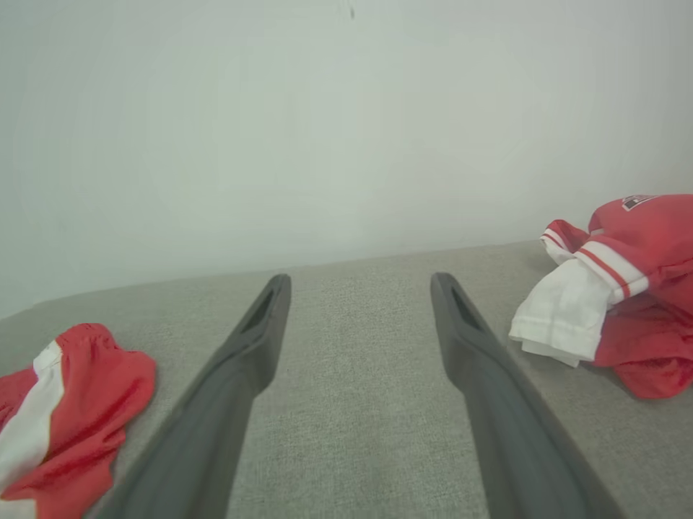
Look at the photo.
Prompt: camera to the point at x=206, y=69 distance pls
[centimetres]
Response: Roughly 41.2 cm

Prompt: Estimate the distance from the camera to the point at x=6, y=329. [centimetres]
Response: Roughly 34.2 cm

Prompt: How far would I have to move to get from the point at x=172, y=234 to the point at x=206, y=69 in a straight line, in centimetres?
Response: Roughly 22.2 cm

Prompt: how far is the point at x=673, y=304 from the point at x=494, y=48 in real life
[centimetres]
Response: Roughly 38.0 cm

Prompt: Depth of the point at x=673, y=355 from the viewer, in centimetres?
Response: Roughly 20.1 cm

